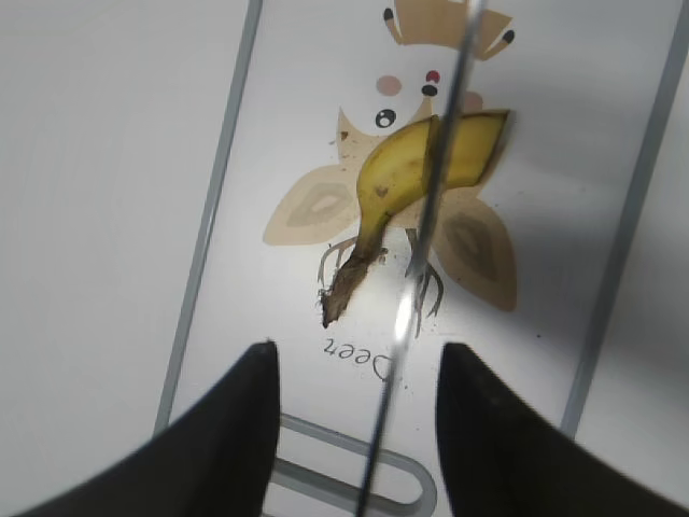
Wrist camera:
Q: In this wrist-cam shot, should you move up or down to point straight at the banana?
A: Up.
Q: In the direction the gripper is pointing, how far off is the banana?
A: 15.1 centimetres.
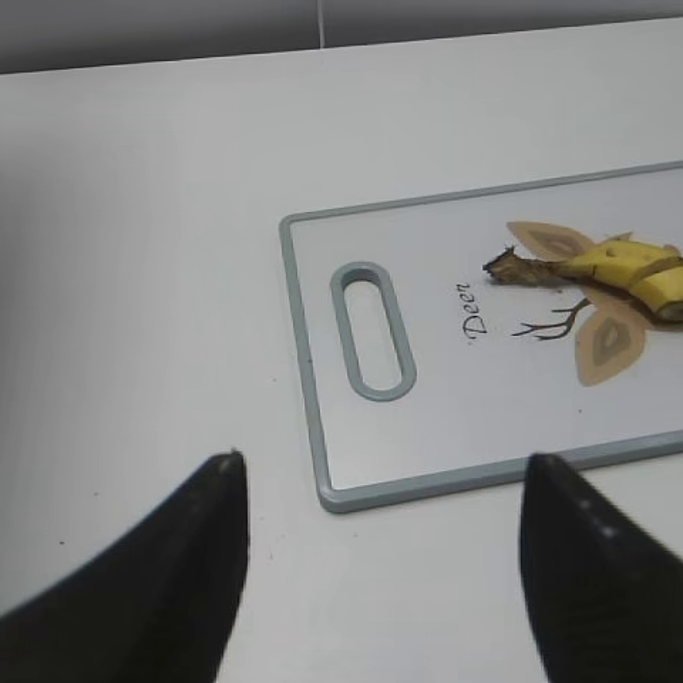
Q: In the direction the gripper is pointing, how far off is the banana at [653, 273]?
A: 30.7 centimetres.
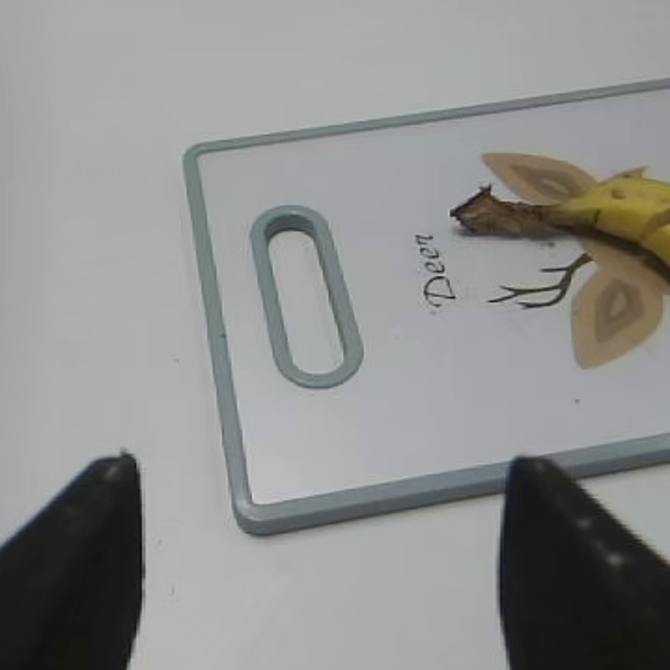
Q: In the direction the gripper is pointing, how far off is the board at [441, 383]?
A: 25.8 centimetres.
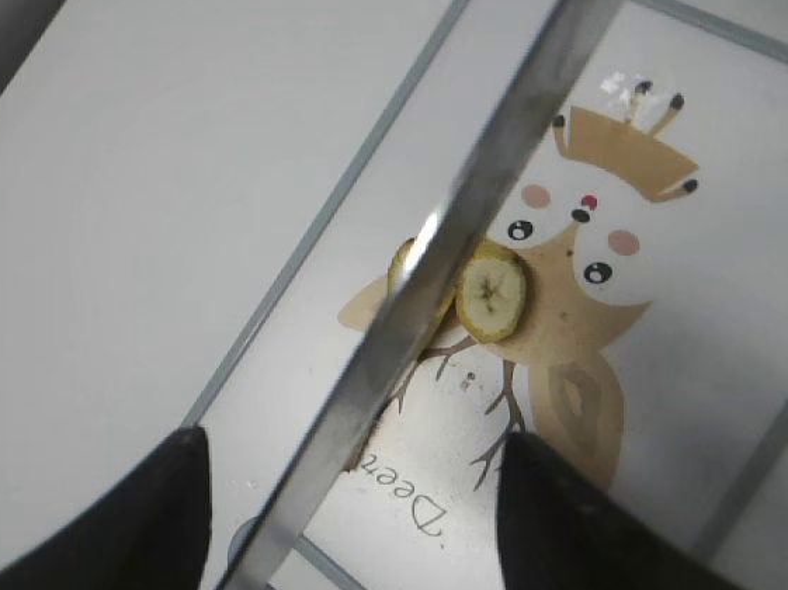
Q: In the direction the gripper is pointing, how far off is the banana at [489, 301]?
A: 17.3 centimetres.
